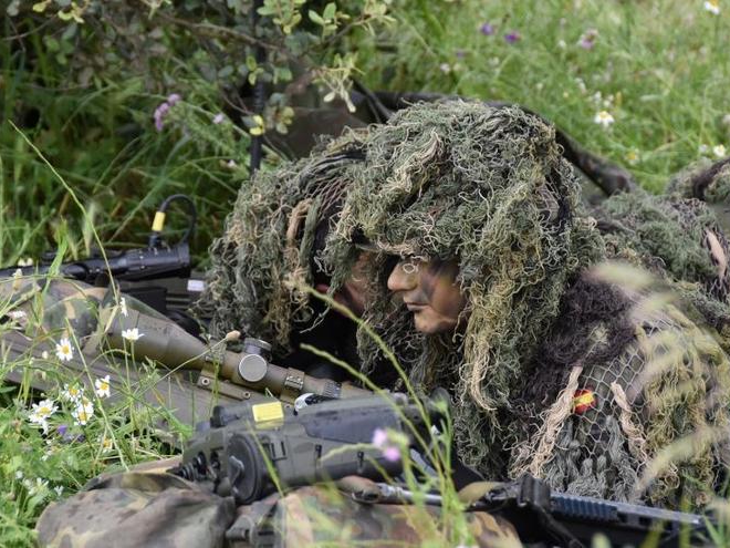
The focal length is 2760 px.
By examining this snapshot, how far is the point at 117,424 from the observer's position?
6.44 meters

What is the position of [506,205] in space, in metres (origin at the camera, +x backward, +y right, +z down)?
(-5.85, 0.30, -0.15)

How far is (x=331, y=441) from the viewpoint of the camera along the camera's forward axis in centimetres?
486

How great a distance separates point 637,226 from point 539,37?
388 centimetres

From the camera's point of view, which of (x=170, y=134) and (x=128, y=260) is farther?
(x=170, y=134)

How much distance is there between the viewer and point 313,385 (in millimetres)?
6841

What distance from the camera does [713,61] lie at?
11.1 metres

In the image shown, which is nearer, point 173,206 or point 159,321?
point 159,321

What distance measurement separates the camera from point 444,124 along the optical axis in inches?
242

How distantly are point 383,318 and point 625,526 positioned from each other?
1.62 metres

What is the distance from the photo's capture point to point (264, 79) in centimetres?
850

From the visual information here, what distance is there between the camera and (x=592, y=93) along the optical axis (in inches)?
434

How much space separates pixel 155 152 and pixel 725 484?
4.44 m

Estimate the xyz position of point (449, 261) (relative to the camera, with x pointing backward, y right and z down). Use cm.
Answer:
(-609, 19, -3)

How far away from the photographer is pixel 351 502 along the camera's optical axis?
484 cm

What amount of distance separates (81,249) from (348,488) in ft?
14.4

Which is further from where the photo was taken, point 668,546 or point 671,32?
point 671,32

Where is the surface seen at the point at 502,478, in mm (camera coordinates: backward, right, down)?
(-6409, 319, 474)

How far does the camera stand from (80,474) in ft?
19.4

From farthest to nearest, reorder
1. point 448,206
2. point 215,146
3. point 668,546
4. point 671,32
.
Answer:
point 671,32
point 215,146
point 448,206
point 668,546

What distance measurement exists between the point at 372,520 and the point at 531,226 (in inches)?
51.3

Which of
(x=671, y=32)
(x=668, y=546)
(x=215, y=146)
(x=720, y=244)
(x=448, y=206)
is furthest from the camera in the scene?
(x=671, y=32)

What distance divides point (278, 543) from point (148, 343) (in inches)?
82.8
